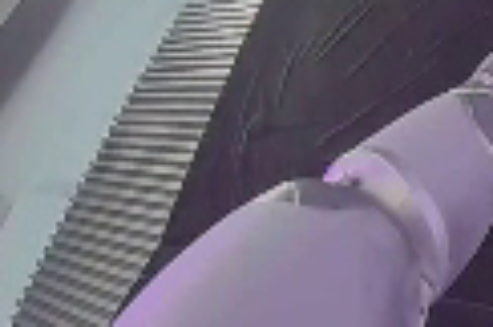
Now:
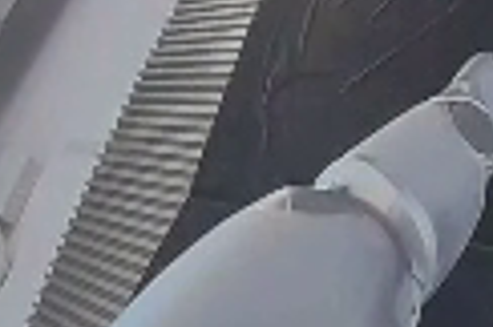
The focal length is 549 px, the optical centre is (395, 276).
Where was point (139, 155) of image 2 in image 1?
[111, 199]
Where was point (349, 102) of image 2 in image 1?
[323, 157]
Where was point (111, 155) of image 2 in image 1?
[83, 198]
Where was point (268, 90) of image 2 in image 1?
[243, 143]
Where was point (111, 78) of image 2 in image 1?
[85, 122]
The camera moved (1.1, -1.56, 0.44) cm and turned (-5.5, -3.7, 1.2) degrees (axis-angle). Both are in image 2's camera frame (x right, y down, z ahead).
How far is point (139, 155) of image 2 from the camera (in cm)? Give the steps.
In image 1: (111, 199)
Lens distortion: too large to triangulate
Depth by eye ≈ 125.1 cm
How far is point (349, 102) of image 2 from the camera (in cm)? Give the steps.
In image 1: (323, 157)
Lens distortion: too large to triangulate
Depth by eye ≈ 104.6 cm
